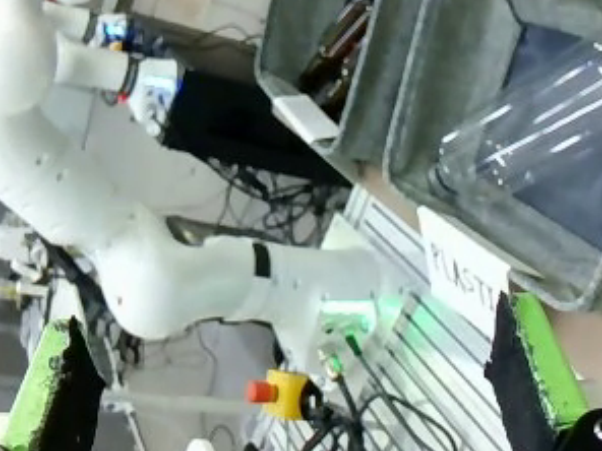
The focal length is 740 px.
the surface at <210, 307> depth (from camera)	92 centimeters.
the surface at <389, 352> depth (from camera)	100 centimeters.
the surface at <399, 356> depth (from camera)	98 centimeters.
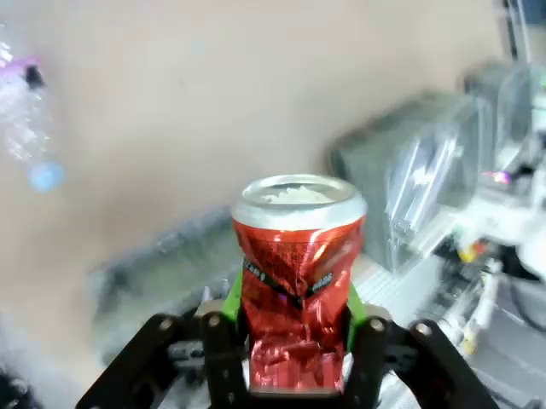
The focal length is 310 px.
the surface at <328, 42> depth (from camera)	36 centimeters.
the surface at <530, 262> depth (from camera)	63 centimeters.
the surface at <75, 56> depth (from camera)	23 centimeters.
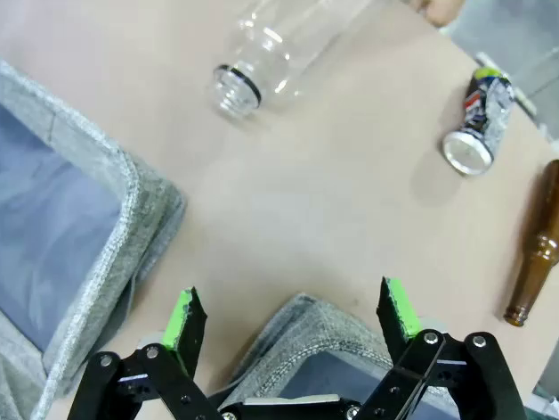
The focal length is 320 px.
the silver-grey can seen at <480, 125> depth (from camera)	24 centimeters.
the surface at <370, 261> depth (from camera)	26 centimeters.
the surface at <136, 219> depth (from camera)	15 centimeters.
